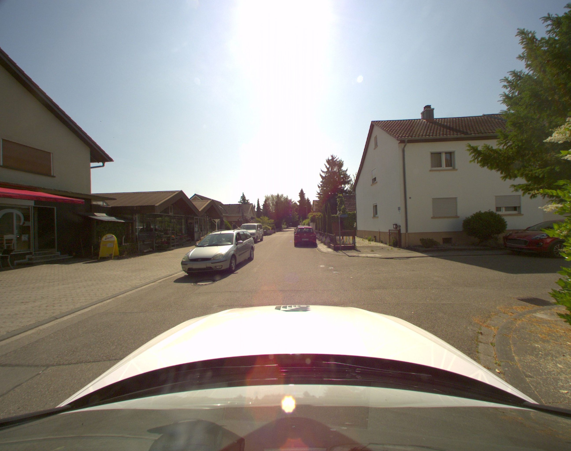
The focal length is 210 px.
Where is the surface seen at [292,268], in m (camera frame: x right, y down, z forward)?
(0.11, 1.60, 7.77)

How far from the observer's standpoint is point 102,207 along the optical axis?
14.2 m

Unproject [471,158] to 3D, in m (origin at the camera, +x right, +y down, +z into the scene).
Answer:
(3.22, -1.14, 3.78)

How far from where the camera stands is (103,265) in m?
9.87

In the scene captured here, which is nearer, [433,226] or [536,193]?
[536,193]

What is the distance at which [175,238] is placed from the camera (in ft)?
52.8

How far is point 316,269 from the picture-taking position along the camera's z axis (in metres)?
7.51

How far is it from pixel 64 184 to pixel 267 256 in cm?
1214

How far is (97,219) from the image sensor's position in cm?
1387

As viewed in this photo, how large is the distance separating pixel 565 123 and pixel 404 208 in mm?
11513

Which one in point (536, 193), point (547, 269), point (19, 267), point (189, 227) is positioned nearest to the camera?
point (547, 269)

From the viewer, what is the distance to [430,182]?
12838 millimetres

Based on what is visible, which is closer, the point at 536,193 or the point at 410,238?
the point at 536,193

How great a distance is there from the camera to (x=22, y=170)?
10.1 meters

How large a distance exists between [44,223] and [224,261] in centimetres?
1184

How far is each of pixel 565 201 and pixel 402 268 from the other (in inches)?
219

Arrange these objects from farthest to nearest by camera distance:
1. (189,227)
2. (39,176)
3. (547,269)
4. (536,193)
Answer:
(189,227) > (39,176) > (536,193) > (547,269)

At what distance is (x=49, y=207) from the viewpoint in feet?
36.6

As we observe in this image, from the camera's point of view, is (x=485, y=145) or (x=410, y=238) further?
(x=410, y=238)

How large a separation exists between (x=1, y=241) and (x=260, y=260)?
45.2 feet

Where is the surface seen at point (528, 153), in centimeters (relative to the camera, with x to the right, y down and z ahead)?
(349, -103, 313)

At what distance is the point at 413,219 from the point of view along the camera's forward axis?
12.9m

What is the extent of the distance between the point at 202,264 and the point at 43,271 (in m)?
7.22
